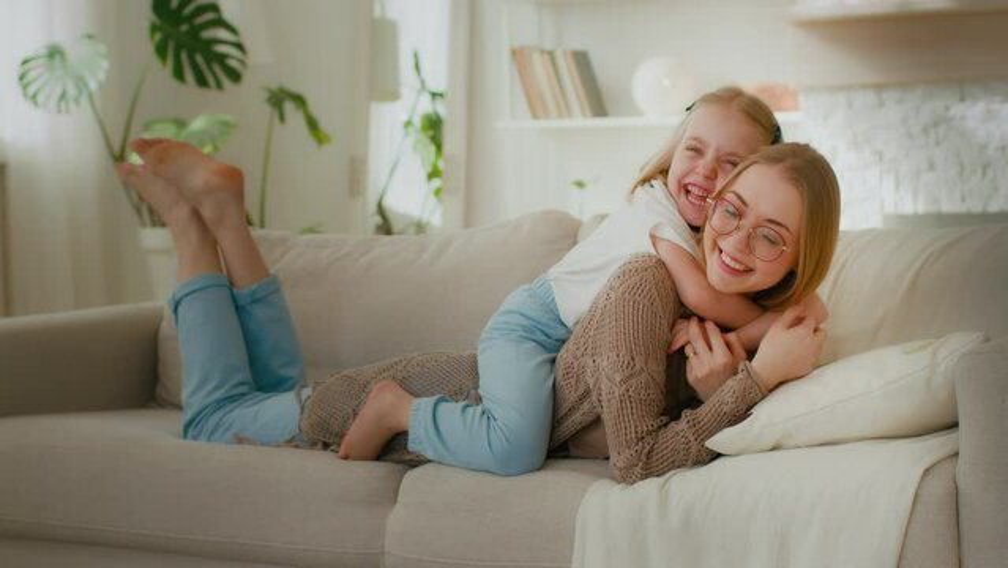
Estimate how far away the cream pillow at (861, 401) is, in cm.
165.5
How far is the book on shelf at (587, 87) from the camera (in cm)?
489.5
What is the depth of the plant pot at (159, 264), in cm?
424.6
